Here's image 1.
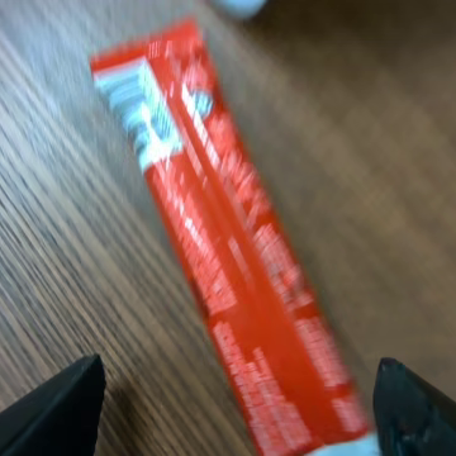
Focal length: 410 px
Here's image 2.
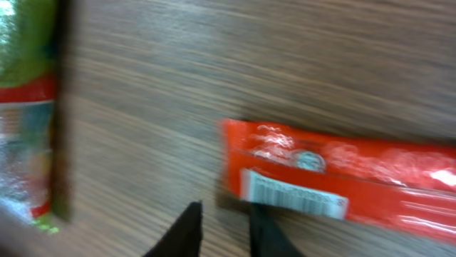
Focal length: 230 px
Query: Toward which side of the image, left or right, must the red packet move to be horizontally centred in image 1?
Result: right
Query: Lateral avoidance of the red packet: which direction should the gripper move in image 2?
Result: left
